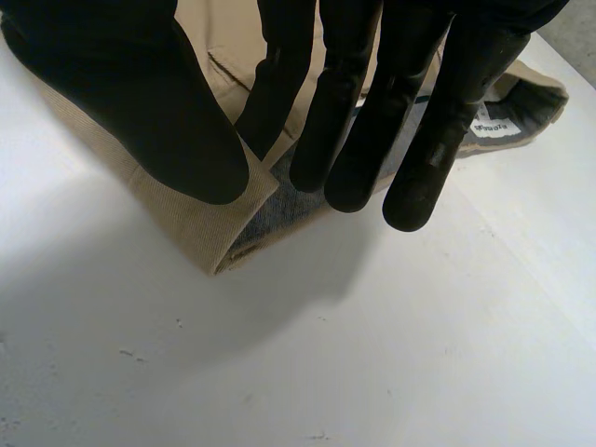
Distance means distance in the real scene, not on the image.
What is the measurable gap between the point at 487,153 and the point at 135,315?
0.249 m

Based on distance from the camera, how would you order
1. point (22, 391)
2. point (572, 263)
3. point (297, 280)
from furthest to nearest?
point (572, 263) → point (297, 280) → point (22, 391)

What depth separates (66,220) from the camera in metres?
0.127

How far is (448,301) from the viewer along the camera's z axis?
175 millimetres

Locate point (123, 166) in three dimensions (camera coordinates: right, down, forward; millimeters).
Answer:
(-65, -21, 139)

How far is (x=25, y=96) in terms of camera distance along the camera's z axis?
143 mm

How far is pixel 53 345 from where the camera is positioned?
110 mm

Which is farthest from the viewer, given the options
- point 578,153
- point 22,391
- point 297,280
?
point 578,153

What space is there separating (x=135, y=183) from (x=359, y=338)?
0.349 feet

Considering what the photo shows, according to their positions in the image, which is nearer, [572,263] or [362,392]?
[362,392]

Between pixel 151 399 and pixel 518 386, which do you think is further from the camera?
pixel 518 386

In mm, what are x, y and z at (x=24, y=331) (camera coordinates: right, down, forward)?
(-81, 33, 109)

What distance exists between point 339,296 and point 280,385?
4.3cm

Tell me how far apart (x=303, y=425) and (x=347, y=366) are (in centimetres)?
2.7

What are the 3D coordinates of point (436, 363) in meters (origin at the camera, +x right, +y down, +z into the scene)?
(0.060, 0.061, 0.156)

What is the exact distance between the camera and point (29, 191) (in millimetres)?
127

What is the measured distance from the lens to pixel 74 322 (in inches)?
4.48

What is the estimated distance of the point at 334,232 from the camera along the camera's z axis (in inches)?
6.61

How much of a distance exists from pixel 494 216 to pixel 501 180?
1.60 inches

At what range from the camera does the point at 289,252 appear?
153 millimetres

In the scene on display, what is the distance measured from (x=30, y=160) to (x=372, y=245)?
0.467 ft

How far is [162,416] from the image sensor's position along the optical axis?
11.1cm

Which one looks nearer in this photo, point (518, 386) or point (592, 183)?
point (518, 386)
